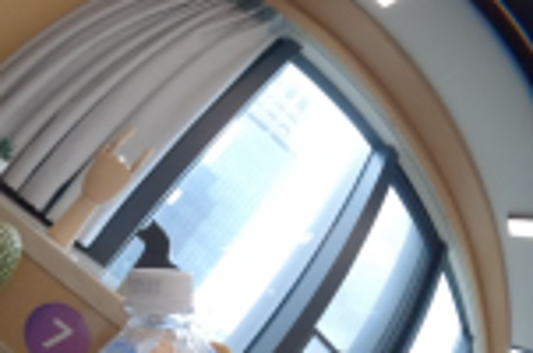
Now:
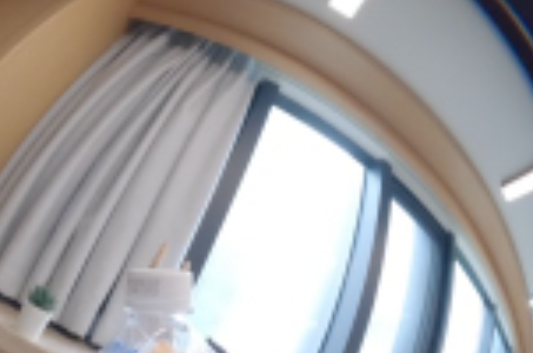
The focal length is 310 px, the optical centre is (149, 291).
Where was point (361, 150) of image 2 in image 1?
[372, 130]
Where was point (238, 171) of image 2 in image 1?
[236, 103]
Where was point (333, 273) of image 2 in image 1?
[312, 231]
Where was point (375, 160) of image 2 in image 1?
[384, 144]
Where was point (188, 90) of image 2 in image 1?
[205, 21]
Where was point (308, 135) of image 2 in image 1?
[320, 99]
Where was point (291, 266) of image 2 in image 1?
[269, 209]
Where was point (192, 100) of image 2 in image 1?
[206, 29]
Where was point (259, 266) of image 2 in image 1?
[236, 199]
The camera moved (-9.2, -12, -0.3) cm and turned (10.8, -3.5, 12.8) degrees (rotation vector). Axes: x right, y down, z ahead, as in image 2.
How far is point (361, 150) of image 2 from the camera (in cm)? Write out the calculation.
Match in image 1: (372, 130)
Lens distortion: too large to triangulate
Depth by eye ≈ 123.2 cm
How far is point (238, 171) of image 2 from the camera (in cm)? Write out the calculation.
Match in image 1: (236, 103)
Lens distortion: too large to triangulate
Depth by eye ≈ 108.9 cm
